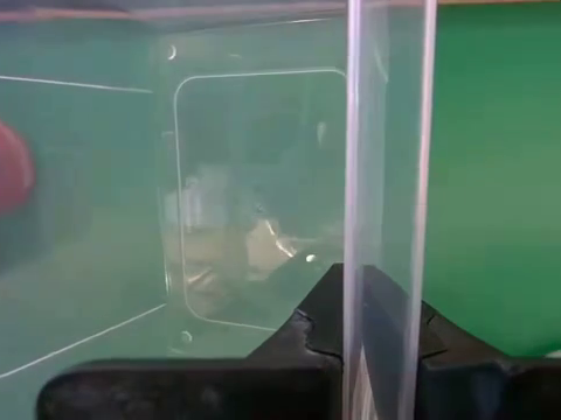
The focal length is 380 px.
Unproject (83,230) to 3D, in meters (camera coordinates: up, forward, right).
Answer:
(-0.015, 0.283, -0.139)

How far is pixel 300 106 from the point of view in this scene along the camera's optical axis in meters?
0.244

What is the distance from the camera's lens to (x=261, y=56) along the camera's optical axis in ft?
0.787

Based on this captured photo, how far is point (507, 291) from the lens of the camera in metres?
0.261

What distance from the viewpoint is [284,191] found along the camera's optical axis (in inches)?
10.12

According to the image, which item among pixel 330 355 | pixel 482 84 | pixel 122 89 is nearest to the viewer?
pixel 330 355

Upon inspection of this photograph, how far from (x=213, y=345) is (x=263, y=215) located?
106 millimetres

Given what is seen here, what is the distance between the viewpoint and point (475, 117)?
23.6 cm

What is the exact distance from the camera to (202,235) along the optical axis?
0.274 metres

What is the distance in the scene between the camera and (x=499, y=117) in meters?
0.234

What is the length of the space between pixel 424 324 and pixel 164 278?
0.249 m

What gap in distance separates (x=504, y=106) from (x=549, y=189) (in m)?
0.067

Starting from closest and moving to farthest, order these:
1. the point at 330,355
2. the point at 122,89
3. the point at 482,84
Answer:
the point at 330,355, the point at 482,84, the point at 122,89

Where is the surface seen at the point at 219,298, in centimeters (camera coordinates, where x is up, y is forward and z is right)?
(-6.4, 28.1, -4.4)

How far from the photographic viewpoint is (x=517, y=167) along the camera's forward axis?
0.240 m

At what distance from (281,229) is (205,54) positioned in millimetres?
123

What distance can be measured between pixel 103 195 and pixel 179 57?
0.110m

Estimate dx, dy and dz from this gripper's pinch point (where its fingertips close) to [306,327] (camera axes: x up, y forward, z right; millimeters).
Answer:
(-1, -40, -17)

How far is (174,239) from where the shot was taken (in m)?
0.281

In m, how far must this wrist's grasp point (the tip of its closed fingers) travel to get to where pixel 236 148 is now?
0.168

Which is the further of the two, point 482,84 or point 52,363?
point 52,363

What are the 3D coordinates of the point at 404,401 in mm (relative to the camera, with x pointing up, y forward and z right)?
(-33, 63, 22)

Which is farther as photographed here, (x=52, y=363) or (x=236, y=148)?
(x=52, y=363)

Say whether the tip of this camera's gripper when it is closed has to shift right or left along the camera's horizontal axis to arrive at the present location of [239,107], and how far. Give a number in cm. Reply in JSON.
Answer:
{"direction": "left", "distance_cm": 4.8}

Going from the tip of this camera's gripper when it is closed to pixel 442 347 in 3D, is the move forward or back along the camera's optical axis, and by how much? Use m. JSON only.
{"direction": "back", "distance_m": 0.049}

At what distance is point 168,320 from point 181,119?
0.146 m

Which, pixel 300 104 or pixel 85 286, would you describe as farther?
pixel 85 286
